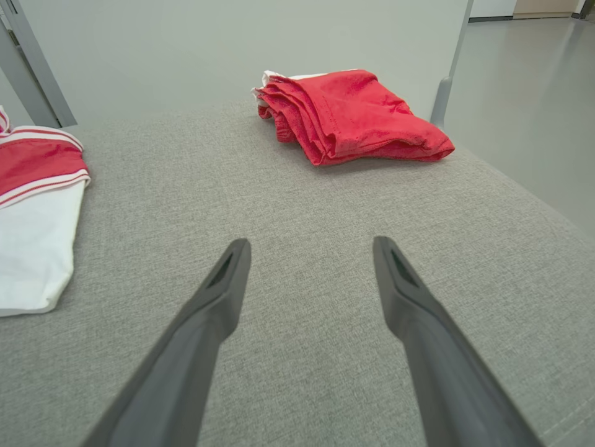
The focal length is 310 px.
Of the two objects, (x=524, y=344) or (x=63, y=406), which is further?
(x=524, y=344)

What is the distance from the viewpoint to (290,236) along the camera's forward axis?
22.2 centimetres

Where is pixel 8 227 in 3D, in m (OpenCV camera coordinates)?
(-0.200, 0.003, 0.207)

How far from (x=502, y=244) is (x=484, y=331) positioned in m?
0.080

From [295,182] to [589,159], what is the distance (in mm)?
1665

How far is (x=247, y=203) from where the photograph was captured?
0.808 ft

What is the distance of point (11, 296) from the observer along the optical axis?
0.572 feet

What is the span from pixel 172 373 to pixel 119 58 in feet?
2.369

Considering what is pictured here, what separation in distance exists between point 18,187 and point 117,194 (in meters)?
0.072

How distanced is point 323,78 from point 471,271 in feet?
0.770

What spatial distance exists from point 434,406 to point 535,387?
0.479 ft

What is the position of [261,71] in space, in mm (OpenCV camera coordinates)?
(-82, -351, 702)

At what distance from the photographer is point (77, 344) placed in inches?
6.48

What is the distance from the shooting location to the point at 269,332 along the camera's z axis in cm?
17.3

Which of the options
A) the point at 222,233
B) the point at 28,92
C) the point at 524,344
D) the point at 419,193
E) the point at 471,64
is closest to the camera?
the point at 524,344

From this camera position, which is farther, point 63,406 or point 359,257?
point 359,257

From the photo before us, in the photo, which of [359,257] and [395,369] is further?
[359,257]

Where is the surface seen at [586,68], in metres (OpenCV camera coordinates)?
(2.122, -1.136, 2.130)

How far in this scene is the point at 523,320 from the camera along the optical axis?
184mm

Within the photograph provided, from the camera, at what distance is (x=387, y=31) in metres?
0.746

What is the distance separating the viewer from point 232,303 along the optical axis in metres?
0.085

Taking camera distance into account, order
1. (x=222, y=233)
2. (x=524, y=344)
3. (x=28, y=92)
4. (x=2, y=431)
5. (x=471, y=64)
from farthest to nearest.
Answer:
1. (x=471, y=64)
2. (x=28, y=92)
3. (x=222, y=233)
4. (x=524, y=344)
5. (x=2, y=431)

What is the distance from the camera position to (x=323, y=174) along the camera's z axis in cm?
27.8
